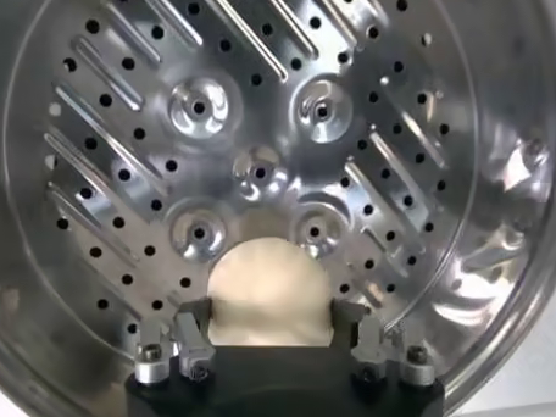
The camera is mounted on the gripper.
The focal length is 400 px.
### Do you think the surface at x=428, y=128 or the surface at x=17, y=11 is closer to the camera?
the surface at x=17, y=11

### Do you think the surface at x=124, y=276 or the surface at x=54, y=27 is closer to the camera?
the surface at x=54, y=27

### If I'm looking through this camera, how far away is the surface at x=101, y=293 in cm?
about 22.3 cm

### Please tell me the depth of the surface at x=305, y=157 as seen from the camera. (Unit: cm)
about 23.4 cm

### Give me the depth of the surface at x=223, y=90. (Unit: cm)
about 21.6 cm

